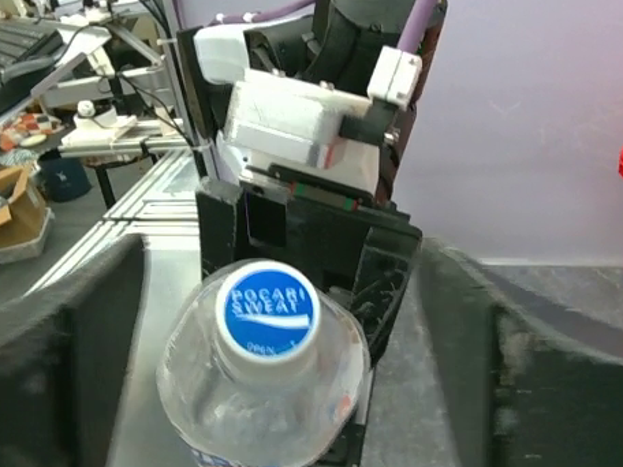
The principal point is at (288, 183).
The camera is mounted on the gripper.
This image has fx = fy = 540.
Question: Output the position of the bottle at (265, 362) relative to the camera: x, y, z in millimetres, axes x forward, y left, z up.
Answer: (143, 6, -48)

